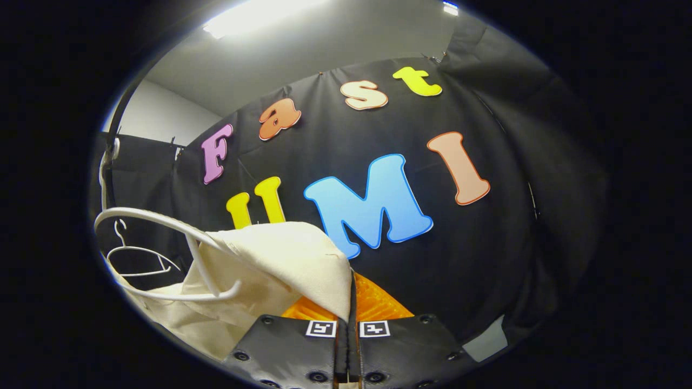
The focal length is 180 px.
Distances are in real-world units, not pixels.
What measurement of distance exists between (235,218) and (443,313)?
0.977 m

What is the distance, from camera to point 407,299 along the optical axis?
1.607ft

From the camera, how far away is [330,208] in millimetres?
563

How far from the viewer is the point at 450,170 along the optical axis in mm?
526

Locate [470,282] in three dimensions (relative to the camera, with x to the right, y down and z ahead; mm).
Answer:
(480, 368, 469)

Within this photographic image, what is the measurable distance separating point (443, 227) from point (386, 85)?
0.737 metres

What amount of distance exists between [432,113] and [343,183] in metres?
0.503

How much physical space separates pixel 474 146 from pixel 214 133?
1.321 meters

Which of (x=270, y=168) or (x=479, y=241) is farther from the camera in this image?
(x=270, y=168)

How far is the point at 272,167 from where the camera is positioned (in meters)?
0.635

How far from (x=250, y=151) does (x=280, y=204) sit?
333 mm

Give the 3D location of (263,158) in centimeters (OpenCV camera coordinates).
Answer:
(-35.1, -19.5, 65.1)

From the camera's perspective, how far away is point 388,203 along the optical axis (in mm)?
539

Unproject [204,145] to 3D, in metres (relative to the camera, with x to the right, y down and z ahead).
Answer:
(-0.853, -0.362, 0.724)

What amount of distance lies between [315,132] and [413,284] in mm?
732

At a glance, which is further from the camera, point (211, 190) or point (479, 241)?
point (211, 190)

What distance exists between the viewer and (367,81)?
2.147 ft

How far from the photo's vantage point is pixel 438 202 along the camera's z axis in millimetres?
519

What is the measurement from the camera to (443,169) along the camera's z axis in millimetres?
531

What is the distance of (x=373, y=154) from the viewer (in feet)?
1.890
